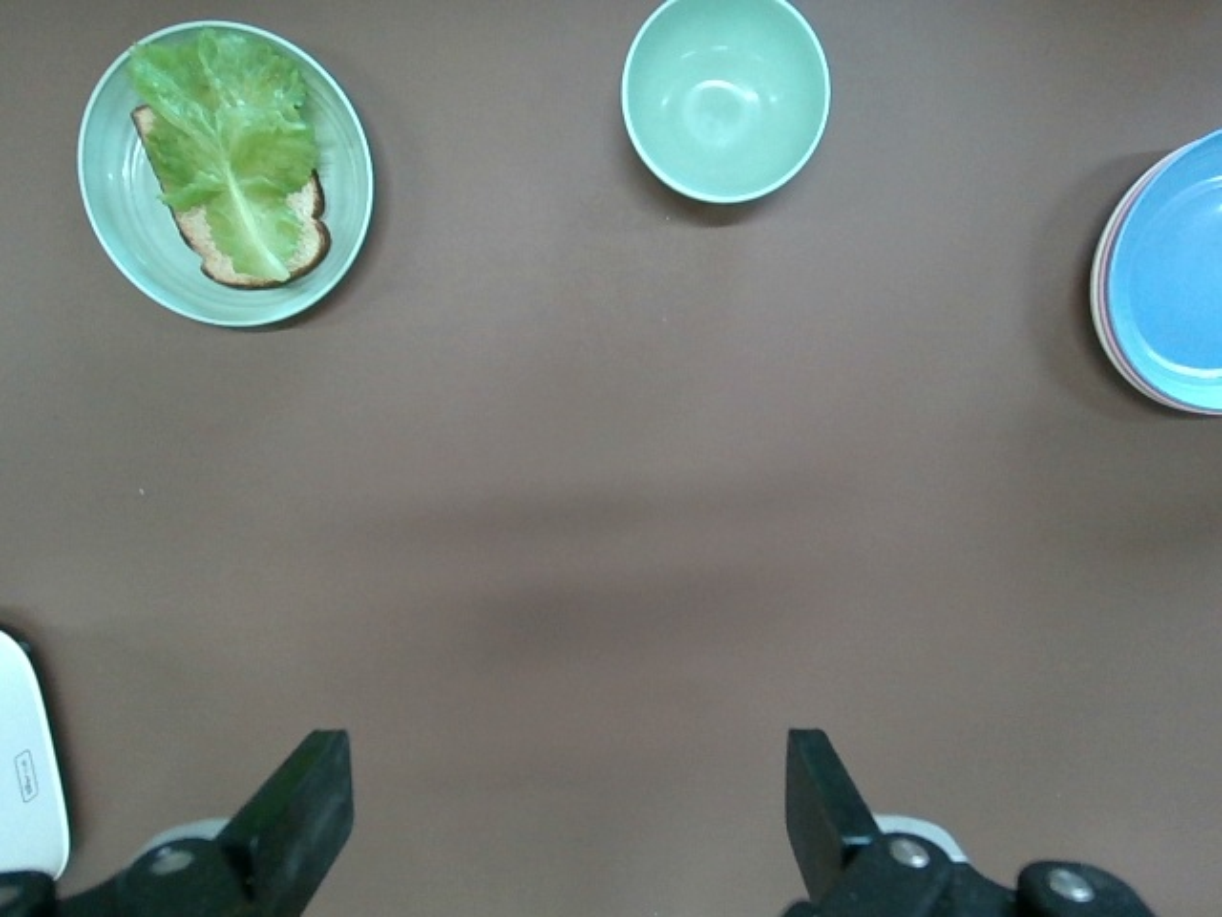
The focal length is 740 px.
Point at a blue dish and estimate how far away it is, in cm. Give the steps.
Location: (1169, 268)
Endpoints: (1164, 167), (1164, 394)
Apparent span = 394 - 167 = 227 px
Actual span ≈ 16.0 cm
Depth = focal length · actual span / apparent span = 740 · 16.0 / 227 = 52.2 cm
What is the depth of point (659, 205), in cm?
53.5
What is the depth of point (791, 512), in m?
0.572
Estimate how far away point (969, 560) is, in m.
0.581
